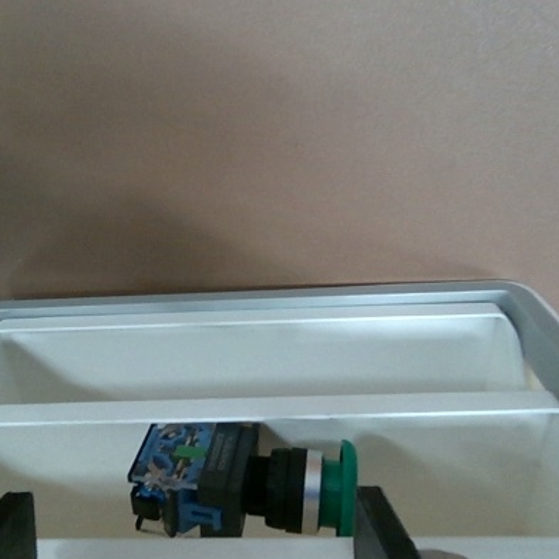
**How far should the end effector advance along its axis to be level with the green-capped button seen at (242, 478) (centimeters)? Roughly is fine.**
2cm

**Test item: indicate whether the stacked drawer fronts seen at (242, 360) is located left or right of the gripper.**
Right

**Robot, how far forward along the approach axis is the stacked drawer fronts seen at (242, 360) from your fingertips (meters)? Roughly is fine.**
0.11m

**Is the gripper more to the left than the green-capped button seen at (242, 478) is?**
Yes

